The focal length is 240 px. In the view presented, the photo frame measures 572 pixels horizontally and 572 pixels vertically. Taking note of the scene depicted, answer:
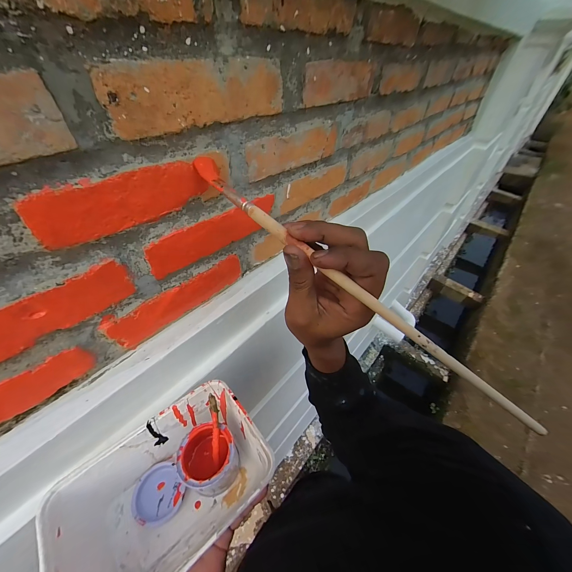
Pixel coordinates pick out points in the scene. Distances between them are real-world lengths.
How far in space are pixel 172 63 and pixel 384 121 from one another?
38.6 cm

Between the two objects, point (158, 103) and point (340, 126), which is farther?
point (340, 126)

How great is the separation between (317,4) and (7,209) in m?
0.301

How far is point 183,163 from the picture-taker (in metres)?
0.208

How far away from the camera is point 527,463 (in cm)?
115.8

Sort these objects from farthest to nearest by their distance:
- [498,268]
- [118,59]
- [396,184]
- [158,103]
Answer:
[498,268]
[396,184]
[158,103]
[118,59]

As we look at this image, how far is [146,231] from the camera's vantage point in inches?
8.53

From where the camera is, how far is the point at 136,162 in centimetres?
18.5

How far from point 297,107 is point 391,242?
0.873 meters

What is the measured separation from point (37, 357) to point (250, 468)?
0.795ft

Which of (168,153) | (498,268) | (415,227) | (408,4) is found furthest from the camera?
(498,268)

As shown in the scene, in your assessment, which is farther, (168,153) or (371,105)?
(371,105)

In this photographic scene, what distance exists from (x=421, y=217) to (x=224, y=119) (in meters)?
0.974

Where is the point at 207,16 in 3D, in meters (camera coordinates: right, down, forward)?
(-0.055, -0.189, 0.169)

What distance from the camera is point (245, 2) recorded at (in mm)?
181

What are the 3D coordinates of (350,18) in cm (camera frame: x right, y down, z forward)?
(6.9, -28.6, 25.6)

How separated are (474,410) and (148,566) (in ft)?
5.407

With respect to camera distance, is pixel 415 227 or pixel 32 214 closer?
pixel 32 214

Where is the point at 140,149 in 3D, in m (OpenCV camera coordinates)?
(-0.111, -0.104, 0.183)

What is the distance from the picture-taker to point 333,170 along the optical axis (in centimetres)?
37.9

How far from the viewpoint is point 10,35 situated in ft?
0.393

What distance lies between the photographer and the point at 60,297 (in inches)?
7.41

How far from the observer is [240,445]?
0.298 m
